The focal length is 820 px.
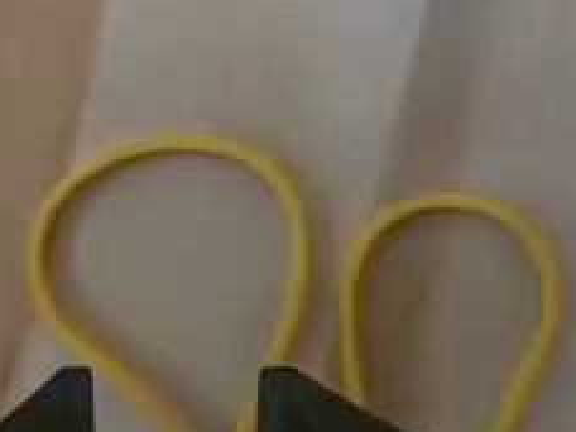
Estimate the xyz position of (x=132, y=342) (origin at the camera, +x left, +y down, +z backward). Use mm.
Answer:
(24, 19, -122)

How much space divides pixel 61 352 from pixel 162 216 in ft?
0.086

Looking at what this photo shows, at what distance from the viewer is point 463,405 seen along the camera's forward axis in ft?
0.426

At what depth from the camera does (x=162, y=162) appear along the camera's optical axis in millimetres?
120

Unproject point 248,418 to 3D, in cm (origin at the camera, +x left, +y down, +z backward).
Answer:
(0.6, 3.1, -12.6)

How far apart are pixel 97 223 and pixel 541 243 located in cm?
6.4

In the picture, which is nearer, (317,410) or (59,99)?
(317,410)

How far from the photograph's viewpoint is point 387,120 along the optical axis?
0.123 m

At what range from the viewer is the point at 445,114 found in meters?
0.124

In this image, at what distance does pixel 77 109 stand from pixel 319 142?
0.035 metres

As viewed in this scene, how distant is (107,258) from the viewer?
0.395 feet

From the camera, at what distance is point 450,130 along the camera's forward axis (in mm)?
124

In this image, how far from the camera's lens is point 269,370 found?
0.349 feet

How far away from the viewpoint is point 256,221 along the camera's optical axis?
0.402 ft

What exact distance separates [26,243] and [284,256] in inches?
1.52

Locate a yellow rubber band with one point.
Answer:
(286, 339)

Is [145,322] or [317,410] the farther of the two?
[145,322]
